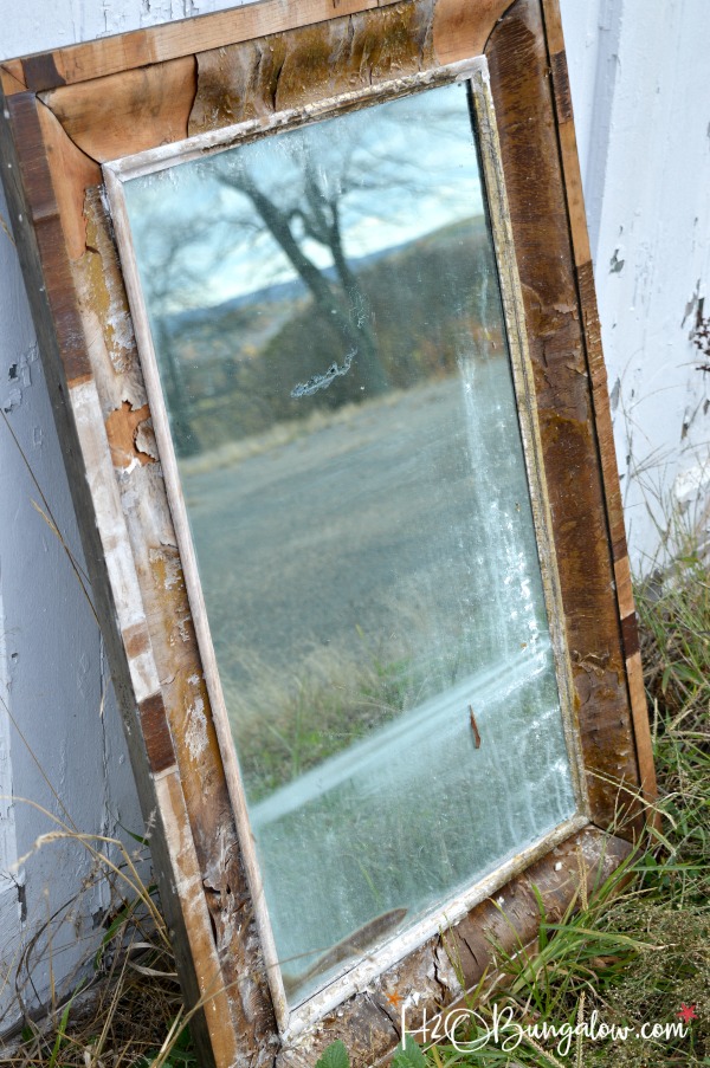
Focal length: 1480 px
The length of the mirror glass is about five hundred fifty millimetres.
